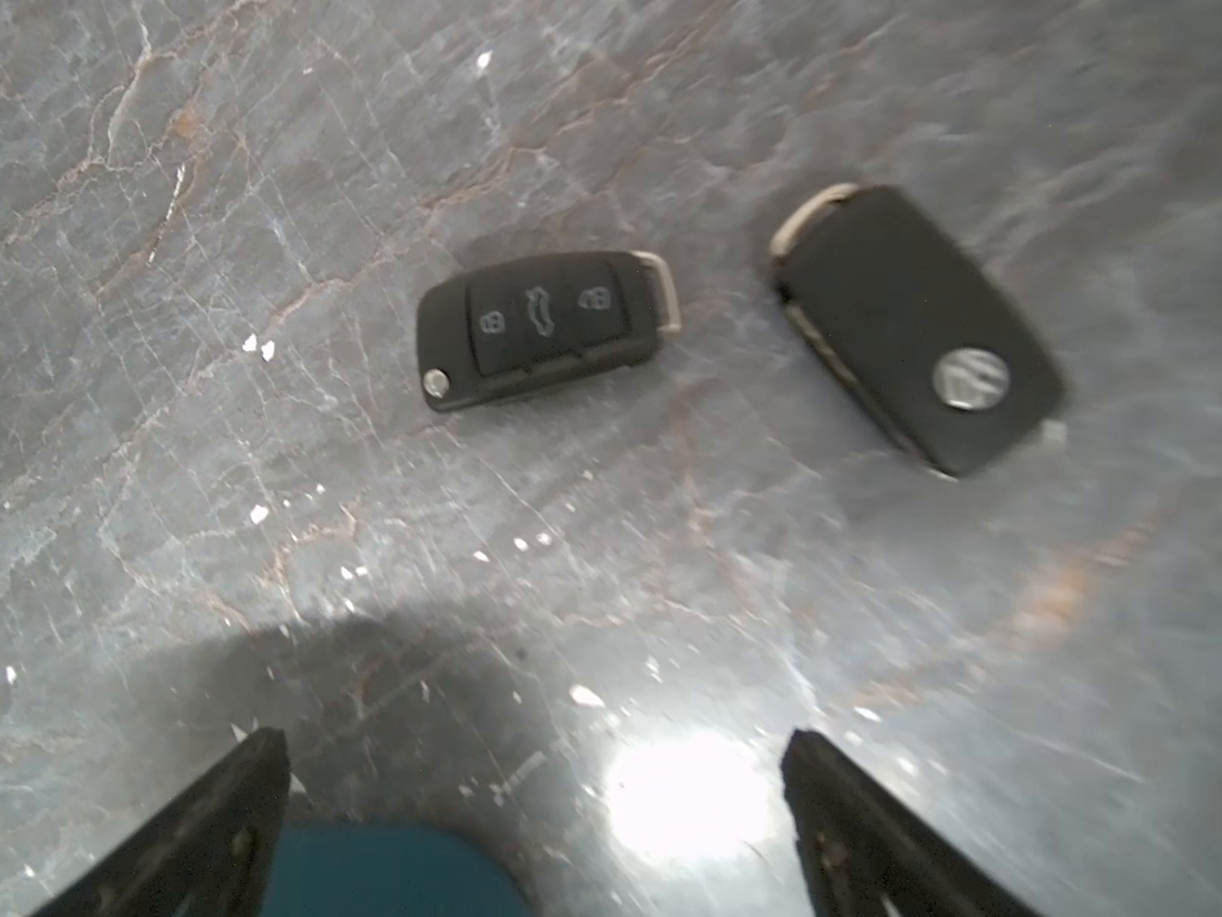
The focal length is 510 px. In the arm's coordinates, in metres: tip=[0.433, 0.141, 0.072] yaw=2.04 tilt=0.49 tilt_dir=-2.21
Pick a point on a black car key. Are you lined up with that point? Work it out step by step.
Black car key: at (893, 307)
Where the gripper would land: (592, 637)
Gap right in the picture ~ 0.071 m
Gap up in the picture ~ 0.083 m
Picture right, in the arm's axes = (cos(yaw), sin(yaw)) = (cos(2.04), sin(2.04)) = (-0.452, 0.892)
Picture up, in the arm's axes = (-sin(yaw), cos(yaw)) = (-0.892, -0.452)
Move = gap right * picture right + gap up * picture up = 0.071 * (-0.452, 0.892) + 0.083 * (-0.892, -0.452) = (-0.106, 0.026) m
Goal = tip + move = (0.433, 0.141) + (-0.106, 0.026) = (0.327, 0.167) m
Distance to move = sqrt((-0.106)**2 + 0.026**2) = 0.109 m
Lined up (within 0.02 m)? 0.109 >= 0.02, so no
